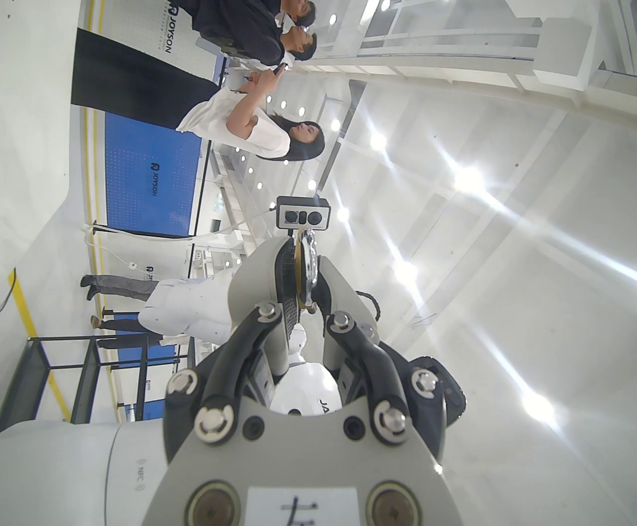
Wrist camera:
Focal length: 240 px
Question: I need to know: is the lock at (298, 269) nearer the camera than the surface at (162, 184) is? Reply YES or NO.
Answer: YES

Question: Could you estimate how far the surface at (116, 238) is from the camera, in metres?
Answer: 3.039

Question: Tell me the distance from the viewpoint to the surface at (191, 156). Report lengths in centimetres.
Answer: 269.0

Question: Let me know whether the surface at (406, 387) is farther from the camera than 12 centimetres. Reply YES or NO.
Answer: NO

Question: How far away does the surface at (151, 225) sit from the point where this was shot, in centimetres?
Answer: 303.3

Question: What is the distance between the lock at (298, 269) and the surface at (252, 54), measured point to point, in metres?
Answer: 1.920

